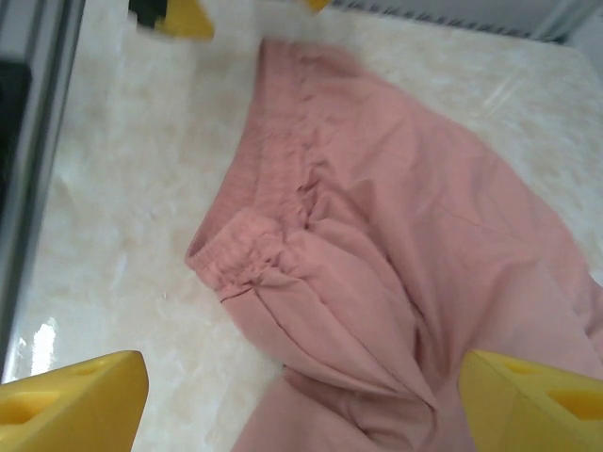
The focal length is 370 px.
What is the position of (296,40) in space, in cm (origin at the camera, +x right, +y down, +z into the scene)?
(-0.6, -21.9, 42.7)

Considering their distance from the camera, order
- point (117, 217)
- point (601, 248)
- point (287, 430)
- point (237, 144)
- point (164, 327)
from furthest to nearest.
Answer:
1. point (601, 248)
2. point (237, 144)
3. point (117, 217)
4. point (164, 327)
5. point (287, 430)

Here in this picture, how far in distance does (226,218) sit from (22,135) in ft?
0.591

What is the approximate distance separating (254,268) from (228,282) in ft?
0.070

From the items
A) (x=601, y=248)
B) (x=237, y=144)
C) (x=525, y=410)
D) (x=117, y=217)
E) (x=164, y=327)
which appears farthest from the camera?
(x=601, y=248)

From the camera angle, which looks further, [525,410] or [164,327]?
[164,327]

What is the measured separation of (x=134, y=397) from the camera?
87mm

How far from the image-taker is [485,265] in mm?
311

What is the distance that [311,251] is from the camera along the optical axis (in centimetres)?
22.3

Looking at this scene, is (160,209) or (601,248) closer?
(160,209)

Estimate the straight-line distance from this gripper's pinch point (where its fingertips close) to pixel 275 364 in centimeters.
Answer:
18.6

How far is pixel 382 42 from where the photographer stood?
467 mm

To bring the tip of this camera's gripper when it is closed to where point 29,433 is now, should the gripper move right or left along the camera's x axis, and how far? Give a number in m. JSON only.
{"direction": "left", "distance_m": 0.043}

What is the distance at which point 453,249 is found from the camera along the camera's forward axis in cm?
31.6

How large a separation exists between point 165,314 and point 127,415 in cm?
18.9

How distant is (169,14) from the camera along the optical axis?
278mm

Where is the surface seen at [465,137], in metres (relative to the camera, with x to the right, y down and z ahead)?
(0.172, -0.096, 0.386)

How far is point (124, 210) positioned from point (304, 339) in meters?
0.177

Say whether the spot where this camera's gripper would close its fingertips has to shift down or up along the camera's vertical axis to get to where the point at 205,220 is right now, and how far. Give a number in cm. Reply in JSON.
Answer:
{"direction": "up", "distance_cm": 4.2}

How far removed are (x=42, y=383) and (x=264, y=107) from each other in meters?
0.303

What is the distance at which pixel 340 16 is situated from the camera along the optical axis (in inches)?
18.46

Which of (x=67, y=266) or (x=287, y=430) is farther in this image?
(x=67, y=266)

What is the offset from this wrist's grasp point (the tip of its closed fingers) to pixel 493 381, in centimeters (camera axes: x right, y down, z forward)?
(4.1, -0.2, -1.4)

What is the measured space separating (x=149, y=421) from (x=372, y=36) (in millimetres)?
475

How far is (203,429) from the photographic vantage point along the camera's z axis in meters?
0.239

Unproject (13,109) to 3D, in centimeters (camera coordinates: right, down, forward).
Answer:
(-23.4, -9.8, 29.7)

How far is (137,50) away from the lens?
0.364m
